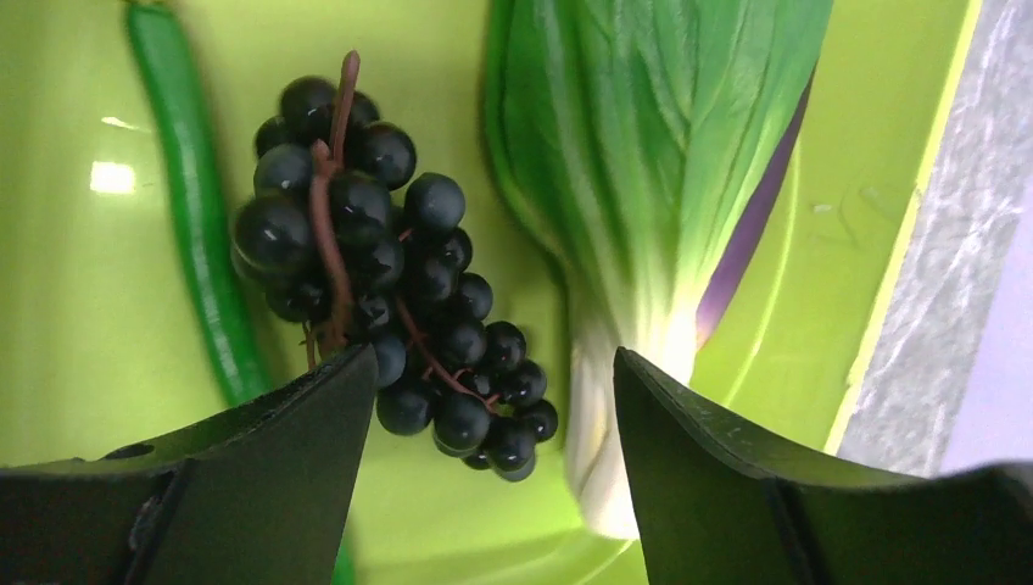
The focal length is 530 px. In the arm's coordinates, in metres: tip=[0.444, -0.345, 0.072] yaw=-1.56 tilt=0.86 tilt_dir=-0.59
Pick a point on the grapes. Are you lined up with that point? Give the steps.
Grapes: at (379, 269)
Spot straight below the gripper: (481, 351)
Gap right in the picture ≈ -0.031 m
Gap up in the picture ≈ 0.027 m
Picture right, in the arm's axes = (cos(yaw), sin(yaw)) = (cos(-1.56), sin(-1.56)) = (0.011, -1.000)
Picture up, in the arm's axes = (-sin(yaw), cos(yaw)) = (1.000, 0.011)
Move = gap right · picture right + gap up · picture up = -0.031 · (0.011, -1.000) + 0.027 · (1.000, 0.011) = (0.027, 0.031) m
Target = tip + move = (0.444, -0.345) + (0.027, 0.031) = (0.471, -0.314) m
Length of the move = √(0.027² + 0.031²) = 0.041 m
Lined up (within 0.02 m)? 0.041 ≥ 0.02, so no
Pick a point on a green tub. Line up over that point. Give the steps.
Green tub: at (74, 306)
Spot straight below the gripper: (481, 351)
Gap right in the picture ≈ -0.097 m
Gap up in the picture ≈ 0.016 m
Picture right, in the arm's axes = (cos(yaw), sin(yaw)) = (cos(-1.56), sin(-1.56)) = (0.011, -1.000)
Picture up, in the arm's axes = (-sin(yaw), cos(yaw)) = (1.000, 0.011)
Move = gap right · picture right + gap up · picture up = -0.097 · (0.011, -1.000) + 0.016 · (1.000, 0.011) = (0.015, 0.097) m
Target = tip + move = (0.444, -0.345) + (0.015, 0.097) = (0.459, -0.248) m
Length of the move = √(0.015² + 0.097²) = 0.098 m
Lined up before the move (within 0.02 m)? 0.098 ≥ 0.02, so no
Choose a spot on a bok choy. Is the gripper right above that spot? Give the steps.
Bok choy: at (646, 146)
Spot straight below the gripper: (481, 351)
Gap right in the picture ≈ 0.041 m
Gap up in the picture ≈ 0.059 m
Picture right, in the arm's axes = (cos(yaw), sin(yaw)) = (cos(-1.56), sin(-1.56)) = (0.011, -1.000)
Picture up, in the arm's axes = (-sin(yaw), cos(yaw)) = (1.000, 0.011)
Move = gap right · picture right + gap up · picture up = 0.041 · (0.011, -1.000) + 0.059 · (1.000, 0.011) = (0.059, -0.040) m
Target = tip + move = (0.444, -0.345) + (0.059, -0.040) = (0.503, -0.385) m
Length of the move = √(0.059² + (-0.040)²) = 0.071 m
Lined up (within 0.02 m)? 0.071 ≥ 0.02, so no
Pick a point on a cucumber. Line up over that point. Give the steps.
Cucumber: at (196, 244)
Spot straight below the gripper: (481, 351)
Gap right in the picture ≈ -0.069 m
Gap up in the picture ≈ 0.032 m
Picture right, in the arm's axes = (cos(yaw), sin(yaw)) = (cos(-1.56), sin(-1.56)) = (0.011, -1.000)
Picture up, in the arm's axes = (-sin(yaw), cos(yaw)) = (1.000, 0.011)
Move = gap right · picture right + gap up · picture up = -0.069 · (0.011, -1.000) + 0.032 · (1.000, 0.011) = (0.031, 0.069) m
Target = tip + move = (0.444, -0.345) + (0.031, 0.069) = (0.475, -0.276) m
Length of the move = √(0.031² + 0.069²) = 0.076 m
Lined up before the move (within 0.02 m)? 0.076 ≥ 0.02, so no
